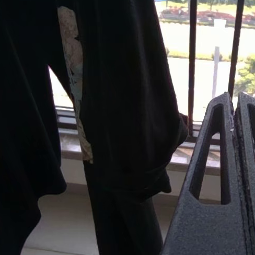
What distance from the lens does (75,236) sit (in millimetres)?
1325

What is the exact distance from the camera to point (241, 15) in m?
0.878

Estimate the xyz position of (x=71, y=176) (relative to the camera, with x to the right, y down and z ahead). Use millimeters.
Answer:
(-201, 182, 1371)

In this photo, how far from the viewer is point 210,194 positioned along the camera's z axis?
4.064ft

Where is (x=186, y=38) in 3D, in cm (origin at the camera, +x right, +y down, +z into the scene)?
(17.2, -26.0, 98.6)

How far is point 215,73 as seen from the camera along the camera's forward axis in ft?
3.414

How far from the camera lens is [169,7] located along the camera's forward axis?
0.934 metres

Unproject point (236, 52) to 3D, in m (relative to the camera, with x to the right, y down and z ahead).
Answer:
(0.311, -0.219, 0.947)

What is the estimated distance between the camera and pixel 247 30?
2.995 feet

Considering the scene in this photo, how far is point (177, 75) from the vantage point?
1.086 metres

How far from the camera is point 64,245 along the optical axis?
1.306 metres

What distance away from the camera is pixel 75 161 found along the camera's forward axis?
129.2 centimetres
